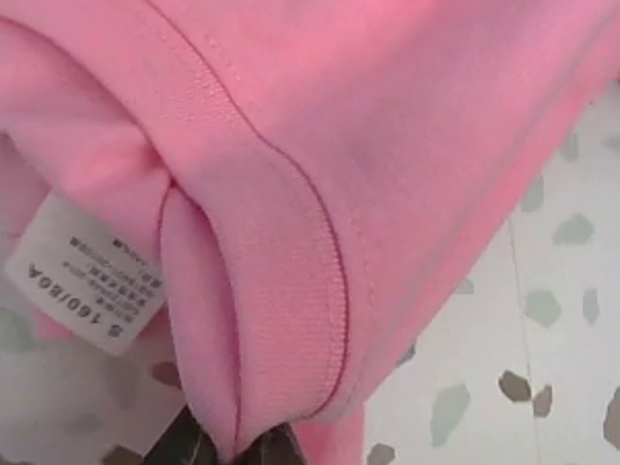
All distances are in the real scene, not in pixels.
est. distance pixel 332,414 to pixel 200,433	3 centimeters
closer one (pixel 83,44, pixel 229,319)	pixel 229,319
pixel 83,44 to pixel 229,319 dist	6 centimeters
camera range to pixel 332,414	14 centimeters
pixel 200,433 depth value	12 centimeters
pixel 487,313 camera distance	24 centimeters
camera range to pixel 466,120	17 centimeters
